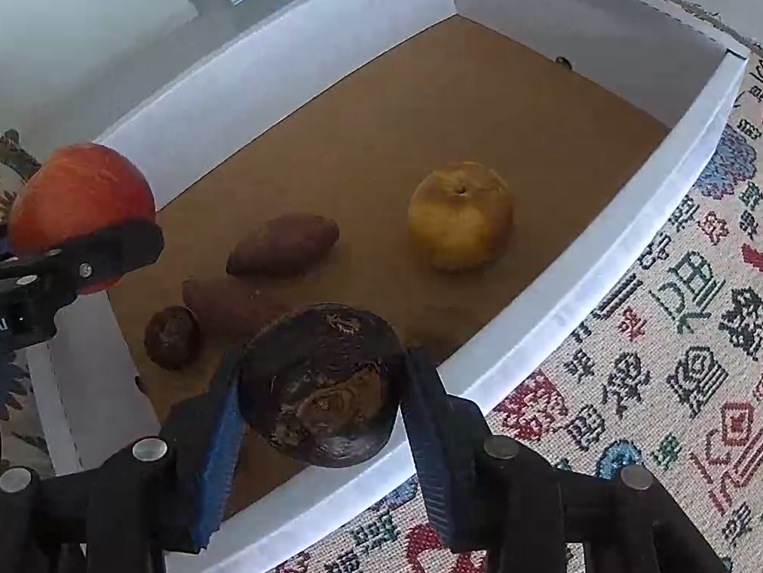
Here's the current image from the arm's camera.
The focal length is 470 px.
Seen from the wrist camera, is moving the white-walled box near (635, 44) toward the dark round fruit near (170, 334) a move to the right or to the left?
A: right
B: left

B

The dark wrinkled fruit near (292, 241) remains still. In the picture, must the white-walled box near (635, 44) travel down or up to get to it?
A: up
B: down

B

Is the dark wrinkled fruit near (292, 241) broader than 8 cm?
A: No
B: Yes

A

